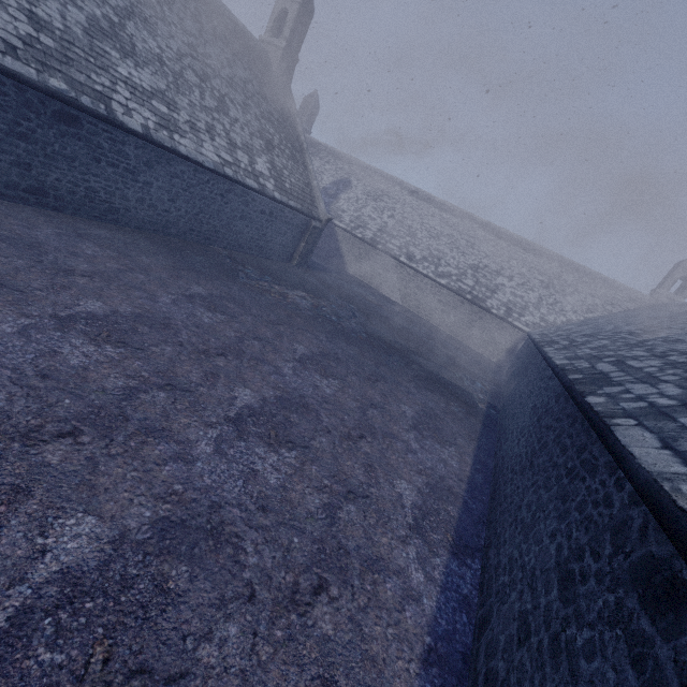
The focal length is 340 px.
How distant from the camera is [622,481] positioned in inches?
137

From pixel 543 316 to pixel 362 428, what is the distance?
2180cm

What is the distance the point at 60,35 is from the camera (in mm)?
8492

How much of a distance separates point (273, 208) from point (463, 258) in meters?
16.7

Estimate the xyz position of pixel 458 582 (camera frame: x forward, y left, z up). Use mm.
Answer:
(4824, -1621, -3354)

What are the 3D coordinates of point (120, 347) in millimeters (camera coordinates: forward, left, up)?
(5746, 3726, -63)

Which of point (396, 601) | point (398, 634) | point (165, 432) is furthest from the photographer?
point (165, 432)

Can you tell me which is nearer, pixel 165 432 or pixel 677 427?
pixel 677 427

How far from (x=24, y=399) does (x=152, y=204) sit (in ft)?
31.4

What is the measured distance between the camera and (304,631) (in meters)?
3.33

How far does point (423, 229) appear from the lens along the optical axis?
2880 cm

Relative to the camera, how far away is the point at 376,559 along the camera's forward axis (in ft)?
14.7

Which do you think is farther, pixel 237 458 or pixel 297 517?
pixel 237 458

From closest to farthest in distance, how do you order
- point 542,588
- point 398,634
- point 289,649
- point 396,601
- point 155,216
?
point 289,649 → point 542,588 → point 398,634 → point 396,601 → point 155,216

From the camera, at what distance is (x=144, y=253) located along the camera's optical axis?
32.7ft

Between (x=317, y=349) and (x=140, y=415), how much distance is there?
225 inches

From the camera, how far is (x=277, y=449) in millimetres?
5418

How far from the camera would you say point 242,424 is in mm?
5523

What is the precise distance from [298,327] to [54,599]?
855 centimetres

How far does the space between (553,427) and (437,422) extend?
11.3ft

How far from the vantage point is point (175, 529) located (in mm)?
3582

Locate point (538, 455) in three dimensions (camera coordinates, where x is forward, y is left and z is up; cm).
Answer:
(619, -351, -202)

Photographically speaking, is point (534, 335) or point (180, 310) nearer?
point (180, 310)
